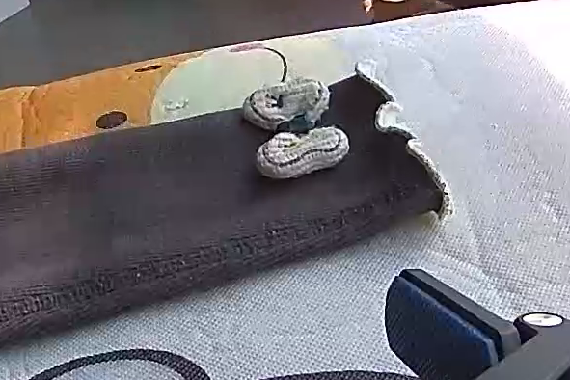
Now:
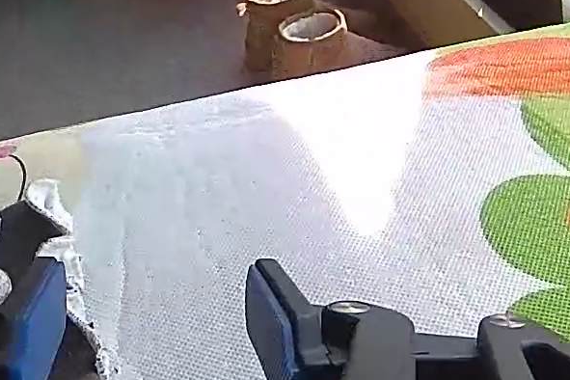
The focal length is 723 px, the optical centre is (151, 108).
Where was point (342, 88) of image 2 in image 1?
[539, 7]
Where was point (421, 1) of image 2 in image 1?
hidden
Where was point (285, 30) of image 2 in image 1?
hidden
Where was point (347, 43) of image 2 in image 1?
hidden
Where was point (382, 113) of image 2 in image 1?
out of view
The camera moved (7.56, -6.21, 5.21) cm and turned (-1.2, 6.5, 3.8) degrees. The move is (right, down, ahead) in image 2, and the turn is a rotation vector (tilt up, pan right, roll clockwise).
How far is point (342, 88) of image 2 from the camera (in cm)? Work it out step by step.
Same point in image 1: (539, 7)
Lens distortion: too large to triangulate
Depth by eye ≈ 29.5 cm
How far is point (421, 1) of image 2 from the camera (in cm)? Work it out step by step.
Same point in image 1: hidden, so can't triangulate
Depth by eye ≈ 107.2 cm
